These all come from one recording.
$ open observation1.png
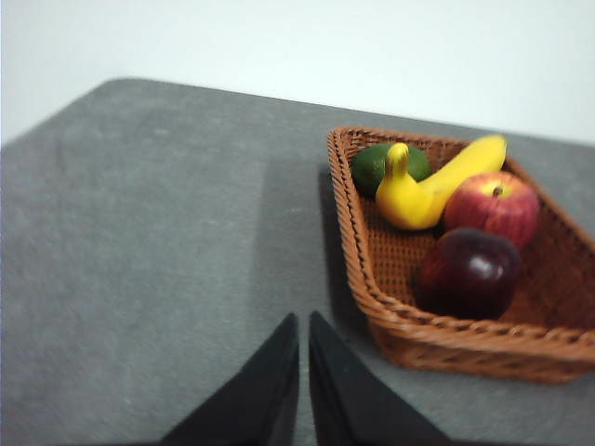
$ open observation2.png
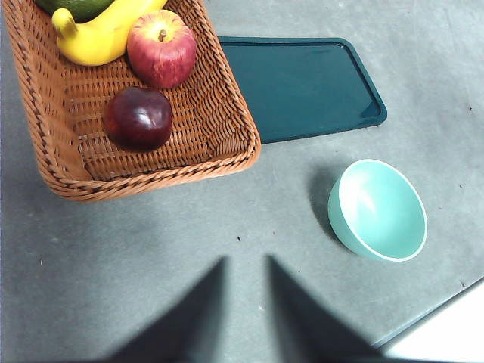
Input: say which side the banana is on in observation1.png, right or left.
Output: right
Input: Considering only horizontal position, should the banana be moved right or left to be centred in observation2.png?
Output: right
